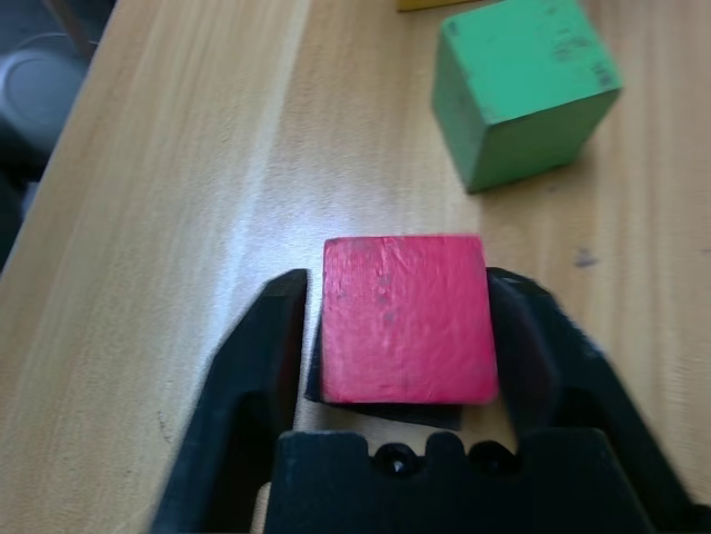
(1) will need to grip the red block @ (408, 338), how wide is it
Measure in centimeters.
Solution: Approximately 4.1 centimeters.
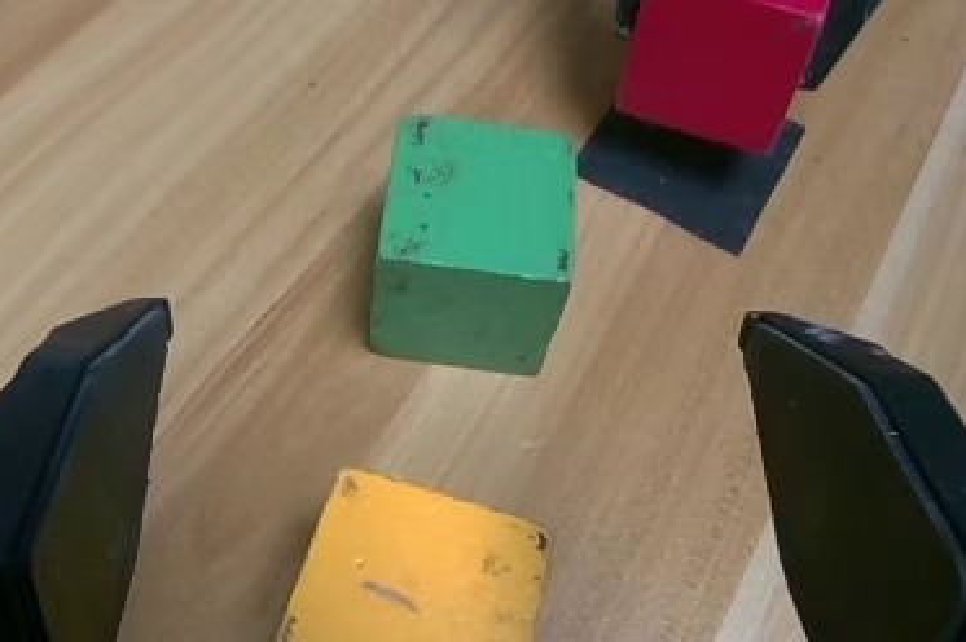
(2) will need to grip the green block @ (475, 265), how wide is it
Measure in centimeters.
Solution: Approximately 3.8 centimeters.
